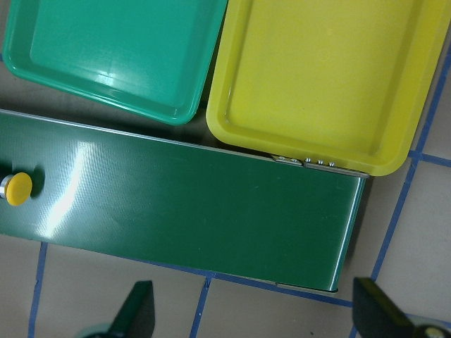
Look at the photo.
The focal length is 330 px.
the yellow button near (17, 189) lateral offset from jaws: Left: 0.250 metres
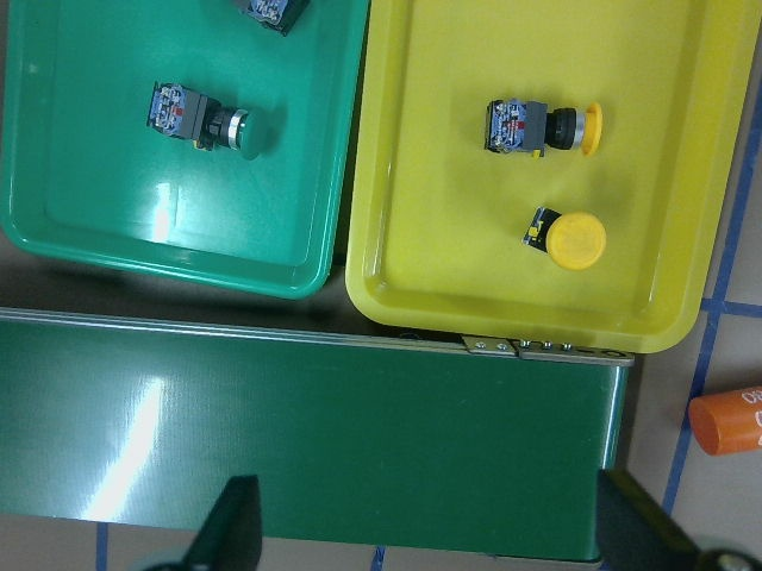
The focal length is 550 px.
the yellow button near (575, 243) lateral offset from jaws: Right: 0.112 metres
